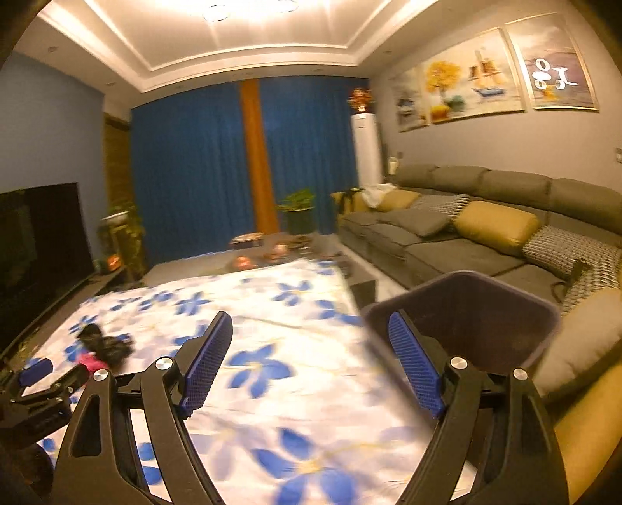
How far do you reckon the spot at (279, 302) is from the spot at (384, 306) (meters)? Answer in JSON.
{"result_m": 0.21}
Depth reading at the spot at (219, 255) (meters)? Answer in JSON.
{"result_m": 3.01}
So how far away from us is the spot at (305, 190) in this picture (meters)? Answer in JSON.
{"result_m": 1.49}
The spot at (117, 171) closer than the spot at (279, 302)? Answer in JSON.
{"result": false}
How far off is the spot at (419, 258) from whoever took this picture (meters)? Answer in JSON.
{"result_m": 1.35}
